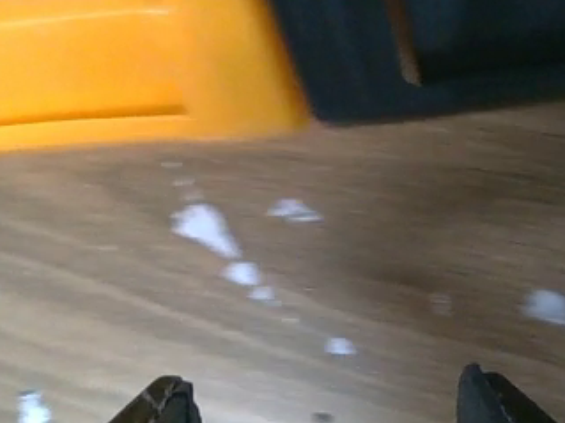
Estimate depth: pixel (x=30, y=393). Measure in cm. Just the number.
15.5
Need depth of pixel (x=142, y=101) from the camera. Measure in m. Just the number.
0.106
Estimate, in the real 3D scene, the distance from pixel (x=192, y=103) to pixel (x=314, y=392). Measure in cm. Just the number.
6.1
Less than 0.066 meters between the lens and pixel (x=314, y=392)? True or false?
False
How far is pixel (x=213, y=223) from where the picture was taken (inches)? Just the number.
5.5
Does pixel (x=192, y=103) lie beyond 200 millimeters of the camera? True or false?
False
